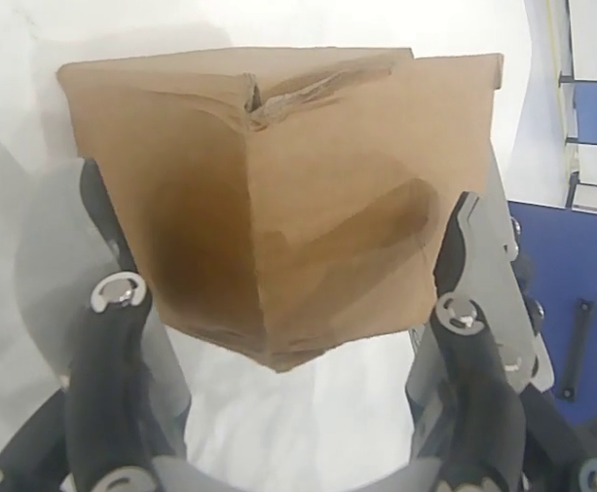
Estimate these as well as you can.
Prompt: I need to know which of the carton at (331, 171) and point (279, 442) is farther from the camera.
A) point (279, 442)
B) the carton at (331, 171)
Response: A

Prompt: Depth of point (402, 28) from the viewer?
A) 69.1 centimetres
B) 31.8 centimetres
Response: B

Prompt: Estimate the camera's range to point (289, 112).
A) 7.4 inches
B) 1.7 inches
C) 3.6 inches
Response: C

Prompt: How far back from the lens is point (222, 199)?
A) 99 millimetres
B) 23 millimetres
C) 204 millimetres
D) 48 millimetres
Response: A

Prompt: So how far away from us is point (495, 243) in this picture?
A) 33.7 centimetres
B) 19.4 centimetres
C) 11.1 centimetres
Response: C

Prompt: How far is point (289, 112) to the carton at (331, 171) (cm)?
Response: 1.8 centimetres.

